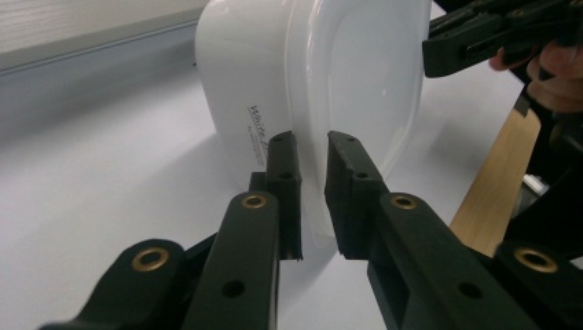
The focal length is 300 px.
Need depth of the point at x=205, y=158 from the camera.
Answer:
17.5 cm
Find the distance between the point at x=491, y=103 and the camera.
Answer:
35.9 cm
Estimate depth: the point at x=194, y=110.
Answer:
18.8 cm
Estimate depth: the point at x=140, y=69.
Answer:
18.8 cm
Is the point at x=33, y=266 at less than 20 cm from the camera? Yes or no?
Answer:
yes
